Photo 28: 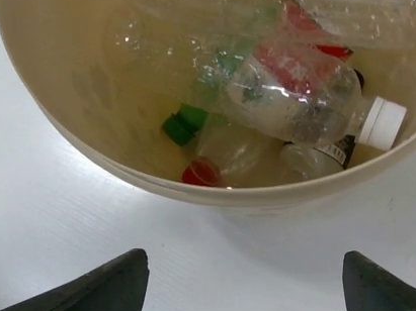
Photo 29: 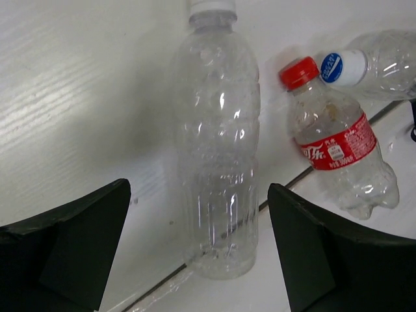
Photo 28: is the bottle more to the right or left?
right
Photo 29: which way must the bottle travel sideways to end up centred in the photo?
left
